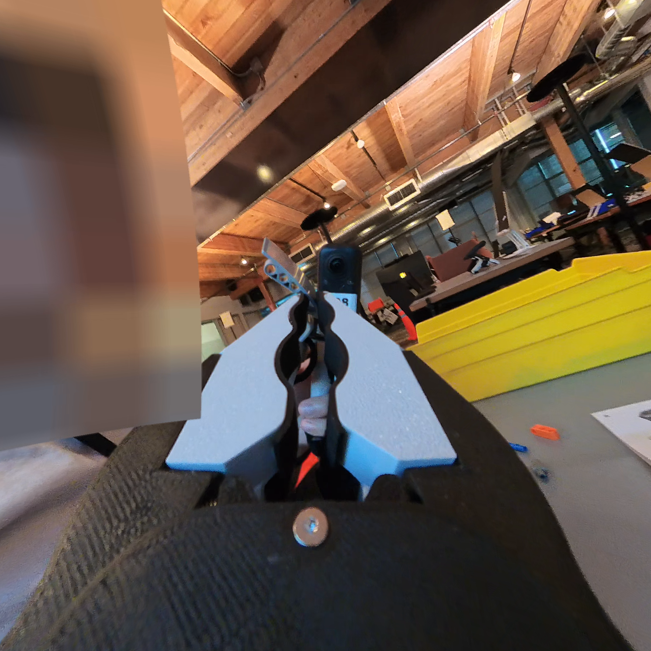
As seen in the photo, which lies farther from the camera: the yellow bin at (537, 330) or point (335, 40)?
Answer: Point (335, 40)
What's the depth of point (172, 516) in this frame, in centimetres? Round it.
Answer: 5 cm
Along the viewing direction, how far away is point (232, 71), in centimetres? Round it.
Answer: 276 cm
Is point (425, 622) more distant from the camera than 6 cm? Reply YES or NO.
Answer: NO
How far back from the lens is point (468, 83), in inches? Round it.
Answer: 187 in
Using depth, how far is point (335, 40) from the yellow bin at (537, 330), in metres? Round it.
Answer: 3.27 m
